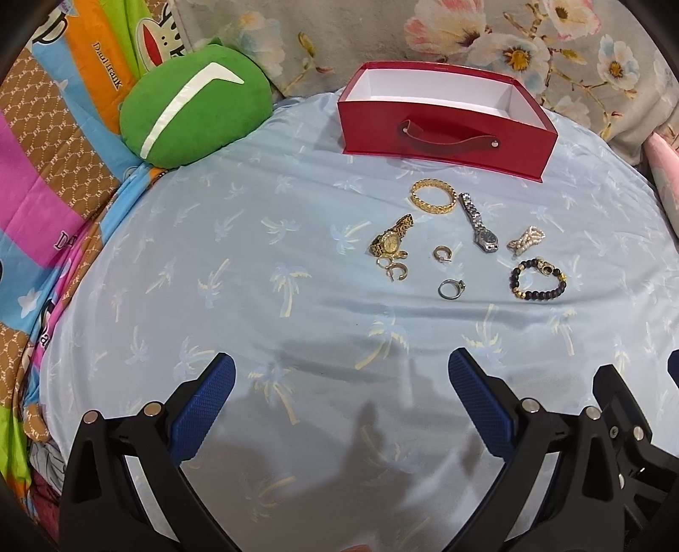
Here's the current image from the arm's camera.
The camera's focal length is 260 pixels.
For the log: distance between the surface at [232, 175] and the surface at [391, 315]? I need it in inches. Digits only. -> 13.5
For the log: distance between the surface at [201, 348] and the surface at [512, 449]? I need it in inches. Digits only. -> 9.4
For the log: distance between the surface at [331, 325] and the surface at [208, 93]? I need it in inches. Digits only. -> 21.1
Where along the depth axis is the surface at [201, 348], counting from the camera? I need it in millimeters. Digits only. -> 209
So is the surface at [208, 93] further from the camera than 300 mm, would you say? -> yep
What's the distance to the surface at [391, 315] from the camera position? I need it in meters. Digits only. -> 0.210
